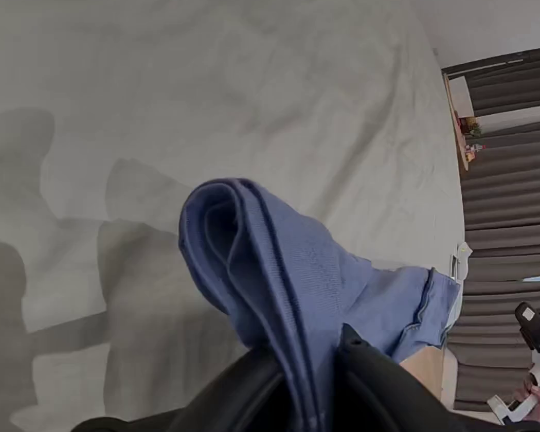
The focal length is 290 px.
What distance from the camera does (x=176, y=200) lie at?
0.536 ft

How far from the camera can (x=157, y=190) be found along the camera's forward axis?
0.15 m

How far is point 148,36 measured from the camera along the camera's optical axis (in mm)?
146

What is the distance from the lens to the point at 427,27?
1.60m

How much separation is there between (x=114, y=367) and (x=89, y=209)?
3.21 inches

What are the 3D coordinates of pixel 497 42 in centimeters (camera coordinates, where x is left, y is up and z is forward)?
(-169.0, 133.2, 148.5)

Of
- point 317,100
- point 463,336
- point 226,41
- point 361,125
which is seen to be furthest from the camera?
point 463,336

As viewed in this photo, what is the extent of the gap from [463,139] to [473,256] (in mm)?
1480

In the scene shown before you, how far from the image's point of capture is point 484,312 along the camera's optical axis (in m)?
2.46

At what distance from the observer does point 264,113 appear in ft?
0.72

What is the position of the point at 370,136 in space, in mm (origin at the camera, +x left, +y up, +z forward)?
(-133, 107, 367)

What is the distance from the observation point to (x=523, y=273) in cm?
222.8

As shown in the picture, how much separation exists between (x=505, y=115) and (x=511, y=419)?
139.57 inches

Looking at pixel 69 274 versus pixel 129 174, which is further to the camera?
pixel 129 174

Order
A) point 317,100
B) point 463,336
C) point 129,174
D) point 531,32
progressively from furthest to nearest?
point 463,336
point 531,32
point 317,100
point 129,174

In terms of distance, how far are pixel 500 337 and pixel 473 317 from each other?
396 mm

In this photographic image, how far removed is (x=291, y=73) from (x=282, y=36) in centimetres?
3.9

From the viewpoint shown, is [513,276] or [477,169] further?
[477,169]

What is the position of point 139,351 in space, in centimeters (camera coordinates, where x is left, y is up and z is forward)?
(7.3, -7.3, 14.1)

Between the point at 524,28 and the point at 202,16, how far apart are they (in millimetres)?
2460

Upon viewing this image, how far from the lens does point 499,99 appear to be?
8.534 ft

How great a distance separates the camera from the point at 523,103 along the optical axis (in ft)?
7.78
